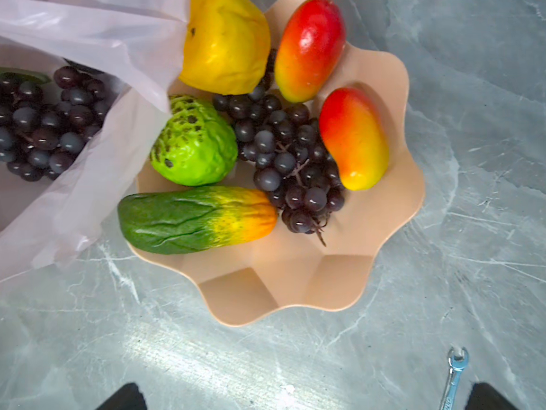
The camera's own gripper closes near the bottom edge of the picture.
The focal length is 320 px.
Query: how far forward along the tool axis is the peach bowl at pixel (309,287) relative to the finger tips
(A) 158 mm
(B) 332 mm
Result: (A) 158 mm
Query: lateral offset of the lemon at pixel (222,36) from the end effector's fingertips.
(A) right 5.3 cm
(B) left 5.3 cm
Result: (B) left 5.3 cm
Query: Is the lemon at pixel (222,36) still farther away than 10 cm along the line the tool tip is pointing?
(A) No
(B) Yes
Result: (B) Yes
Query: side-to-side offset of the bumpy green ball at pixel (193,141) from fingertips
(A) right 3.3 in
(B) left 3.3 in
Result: (B) left 3.3 in
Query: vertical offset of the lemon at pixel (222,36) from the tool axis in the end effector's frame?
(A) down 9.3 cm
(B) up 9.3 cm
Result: (B) up 9.3 cm
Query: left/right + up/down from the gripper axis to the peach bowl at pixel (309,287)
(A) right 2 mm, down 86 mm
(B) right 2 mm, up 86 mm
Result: (A) right 2 mm, down 86 mm
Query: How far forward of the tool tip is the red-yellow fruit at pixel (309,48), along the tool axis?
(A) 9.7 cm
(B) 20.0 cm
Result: (B) 20.0 cm
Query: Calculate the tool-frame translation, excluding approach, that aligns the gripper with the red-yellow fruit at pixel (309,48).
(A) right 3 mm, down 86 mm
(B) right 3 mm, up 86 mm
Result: (B) right 3 mm, up 86 mm
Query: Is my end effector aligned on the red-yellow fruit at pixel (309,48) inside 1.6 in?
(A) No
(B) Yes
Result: (A) No
